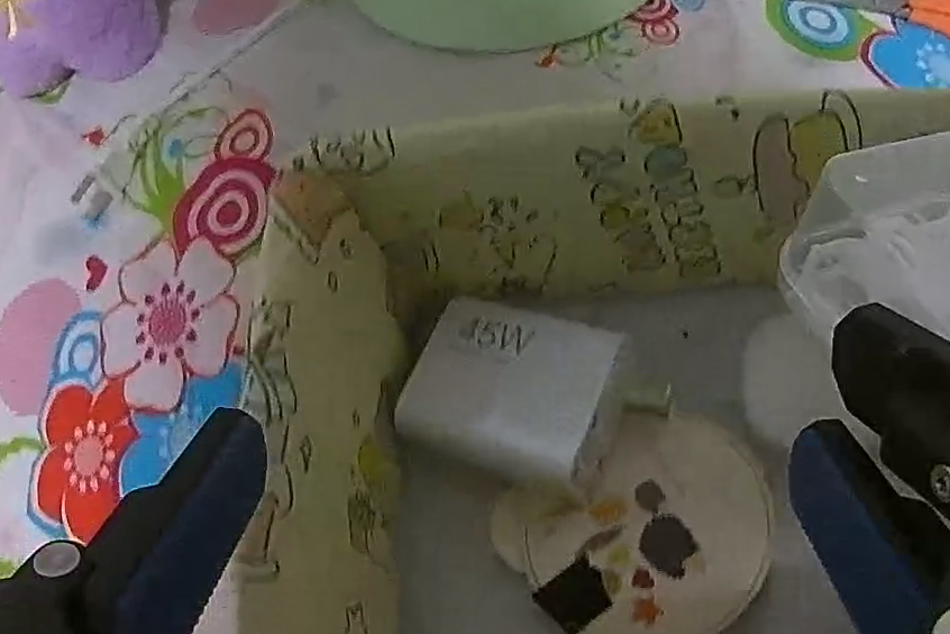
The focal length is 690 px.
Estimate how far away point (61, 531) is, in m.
0.207
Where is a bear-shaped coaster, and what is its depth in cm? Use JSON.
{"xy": [645, 548], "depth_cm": 17.9}
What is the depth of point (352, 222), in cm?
17.2
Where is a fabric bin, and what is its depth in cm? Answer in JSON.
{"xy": [313, 429], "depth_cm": 14.4}
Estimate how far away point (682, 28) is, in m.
0.300
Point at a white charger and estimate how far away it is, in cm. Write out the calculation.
Position in the image: (510, 390)
Edge pixels: (491, 472), (534, 312)
Span in pixels = √((534 − 491)² + (472 − 312)²) = 166 px
Actual span ≈ 4.7 cm
Depth = focal length × actual span / span in pixels = 690 × 4.7 / 166 = 19.5 cm
